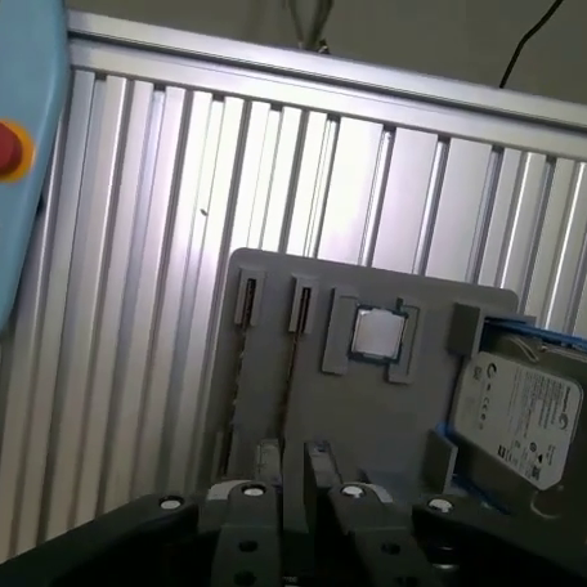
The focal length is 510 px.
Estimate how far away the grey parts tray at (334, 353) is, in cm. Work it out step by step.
Physical size ≈ 16.9 cm
Edges: (215, 360), (450, 396)
Size in the image = √((450 − 215)² + (396 − 360)²) = 238 px
Distance = focal length × physical size ÷ size in the image = 510 × 16.9 ÷ 238 = 36.2 cm
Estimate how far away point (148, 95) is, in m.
0.34
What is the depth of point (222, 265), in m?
0.35
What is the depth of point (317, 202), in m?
0.35
